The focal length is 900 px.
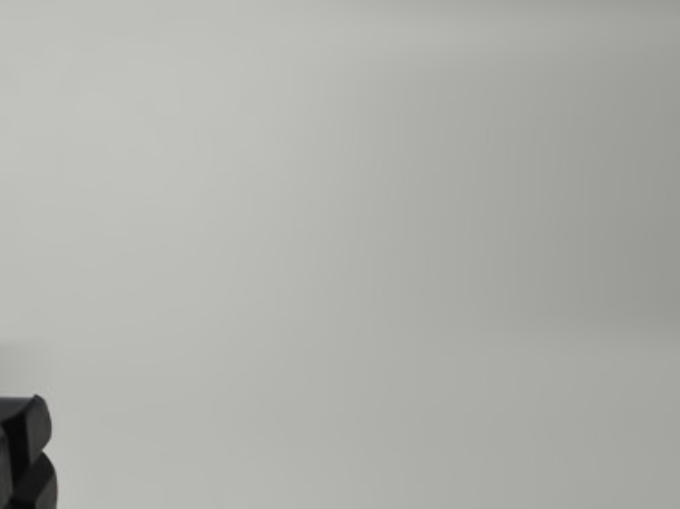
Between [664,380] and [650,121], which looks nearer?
[650,121]

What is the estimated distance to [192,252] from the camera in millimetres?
454

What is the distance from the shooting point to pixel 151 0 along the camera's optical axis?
1.381 ft

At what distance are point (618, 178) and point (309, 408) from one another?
19.5 centimetres

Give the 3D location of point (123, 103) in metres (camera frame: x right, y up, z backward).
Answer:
(-0.102, 0.072, -0.437)

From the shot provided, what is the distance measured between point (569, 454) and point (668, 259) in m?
0.114

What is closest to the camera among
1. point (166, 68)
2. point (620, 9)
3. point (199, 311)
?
point (620, 9)

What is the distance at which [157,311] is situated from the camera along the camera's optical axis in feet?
1.526

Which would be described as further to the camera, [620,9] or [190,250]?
[190,250]

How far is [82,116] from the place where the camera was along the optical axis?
0.440m

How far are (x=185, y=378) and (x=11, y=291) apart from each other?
9.6 cm

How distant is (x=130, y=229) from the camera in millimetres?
454

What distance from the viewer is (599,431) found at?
0.458m

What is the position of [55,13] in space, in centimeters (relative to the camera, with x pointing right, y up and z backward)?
(-13.1, 11.3, -42.8)

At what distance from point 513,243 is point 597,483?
136mm

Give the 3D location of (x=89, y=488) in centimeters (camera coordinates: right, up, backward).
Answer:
(-12.9, -12.1, -49.7)

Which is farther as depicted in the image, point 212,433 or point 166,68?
point 212,433

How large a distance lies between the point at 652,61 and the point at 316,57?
0.515ft

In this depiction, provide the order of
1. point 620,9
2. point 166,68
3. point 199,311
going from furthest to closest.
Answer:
point 199,311 > point 166,68 > point 620,9

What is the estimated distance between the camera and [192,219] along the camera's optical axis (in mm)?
449

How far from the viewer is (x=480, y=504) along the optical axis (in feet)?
1.563

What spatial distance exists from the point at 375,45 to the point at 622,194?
0.138 meters

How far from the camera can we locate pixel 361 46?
0.416m
